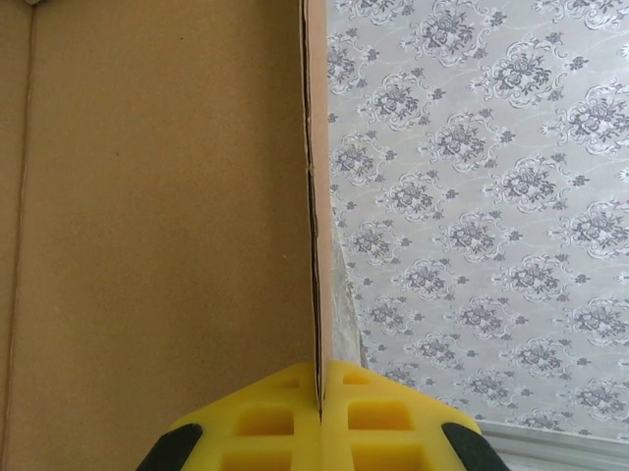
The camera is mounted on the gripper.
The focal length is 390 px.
Query: Camera-to-point column 6, row 199 range, in millimeters?
Result: roughly 166 mm
Query: Out of point column 99, row 398 and point column 492, row 84, which is closer in?
Result: point column 99, row 398
Query: how far is point column 183, row 62 from point column 99, row 398 in real life
Give it in millimeters.
Result: roughly 136 mm
Query: distance camera point column 107, row 367
Give it in millimeters.
Result: roughly 146 mm
Query: Pick the farther one: point column 595, row 341 or point column 580, row 152.
Result: point column 595, row 341
Query: Give an estimate of the distance between point column 6, row 199 and point column 492, row 84. Give it in millimeters.
Result: roughly 420 mm
Query: Is the camera more than 300 mm away from point column 183, row 62?
Result: no
